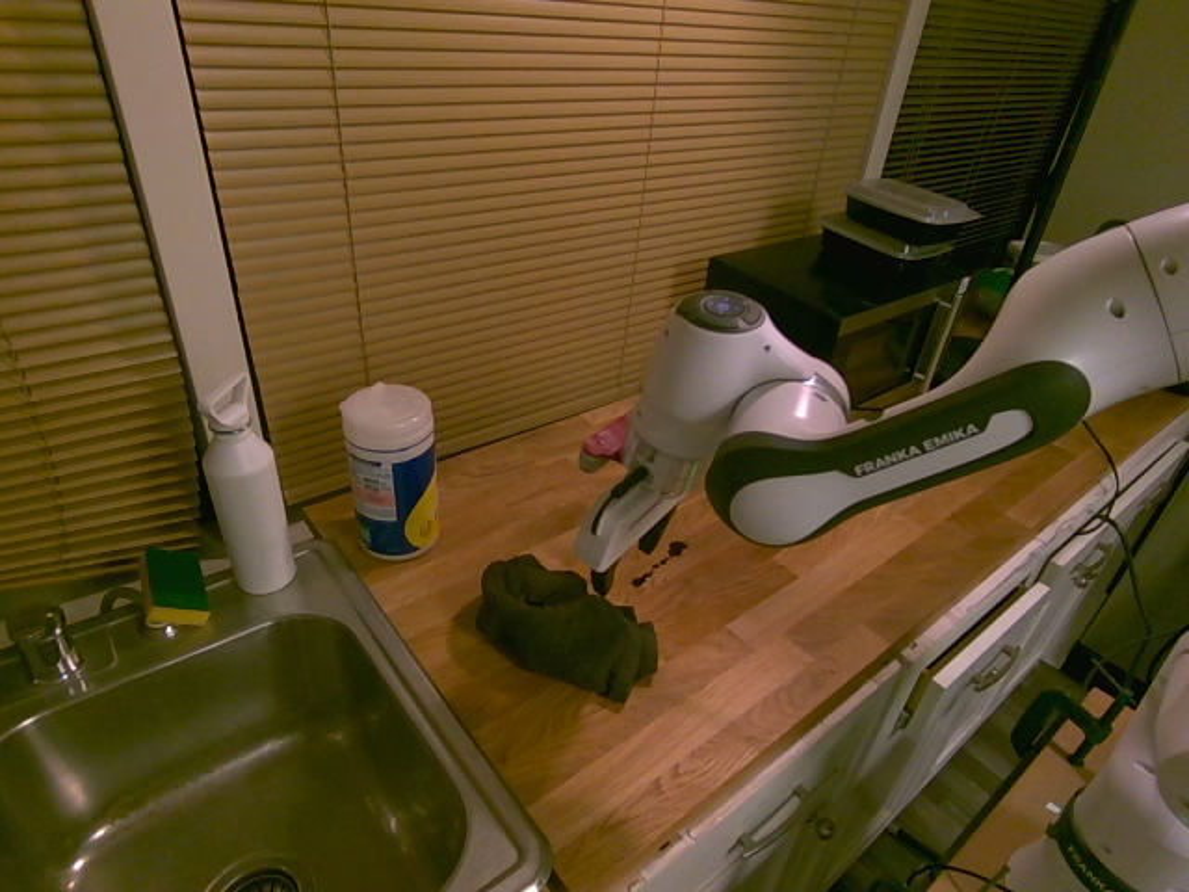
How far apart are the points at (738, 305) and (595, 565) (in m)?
0.266
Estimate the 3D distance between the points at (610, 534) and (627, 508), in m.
0.027
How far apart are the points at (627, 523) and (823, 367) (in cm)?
21.5
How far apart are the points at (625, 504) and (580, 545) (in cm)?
6.1
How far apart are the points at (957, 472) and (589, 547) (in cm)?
31.4
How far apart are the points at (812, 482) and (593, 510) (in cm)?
21.0
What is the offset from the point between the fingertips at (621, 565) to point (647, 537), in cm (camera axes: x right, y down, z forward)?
3.0, -3.0, 1.2
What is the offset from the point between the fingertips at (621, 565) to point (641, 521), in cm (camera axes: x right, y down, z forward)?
1.5, -6.2, -12.4
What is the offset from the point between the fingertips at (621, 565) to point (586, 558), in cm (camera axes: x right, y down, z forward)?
-3.8, -2.9, -13.9
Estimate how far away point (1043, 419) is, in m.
0.475
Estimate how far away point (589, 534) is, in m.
0.675
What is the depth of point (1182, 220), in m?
0.450
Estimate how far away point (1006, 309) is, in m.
0.509
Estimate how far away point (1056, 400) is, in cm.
46.9
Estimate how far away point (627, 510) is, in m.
0.661
